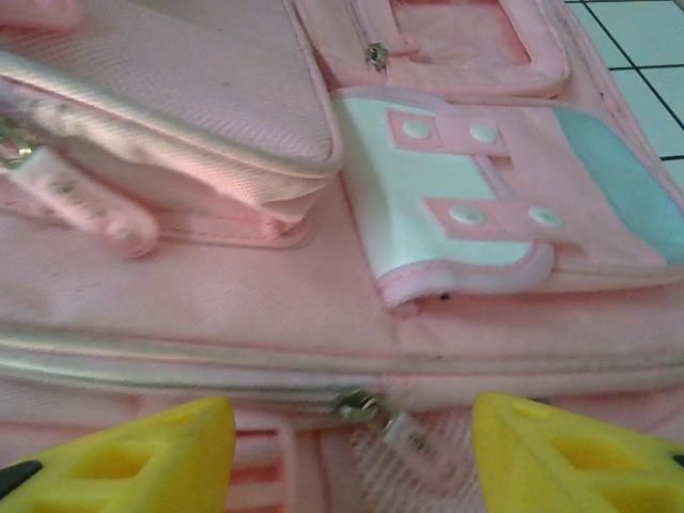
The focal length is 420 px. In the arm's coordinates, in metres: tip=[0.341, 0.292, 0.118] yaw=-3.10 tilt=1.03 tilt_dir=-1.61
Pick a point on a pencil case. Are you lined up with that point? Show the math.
Pencil case: at (450, 48)
Where the gripper would land if lowered vertically: (331, 449)
Gap right in the picture ~ 0.067 m
Gap up in the picture ~ 0.209 m
Picture right, in the arm's axes = (cos(yaw), sin(yaw)) = (cos(-3.10), sin(-3.10)) = (-0.999, -0.042)
Picture up, in the arm's axes = (-sin(yaw), cos(yaw)) = (0.042, -0.999)
Move = gap right * picture right + gap up * picture up = 0.067 * (-0.999, -0.042) + 0.209 * (0.042, -0.999) = (-0.058, -0.212) m
Goal = tip + move = (0.341, 0.292) + (-0.058, -0.212) = (0.283, 0.080) m
Length of the move = sqrt((-0.058)**2 + (-0.212)**2) = 0.220 m
Lined up (within 0.02 m)? 0.220 >= 0.02, so no
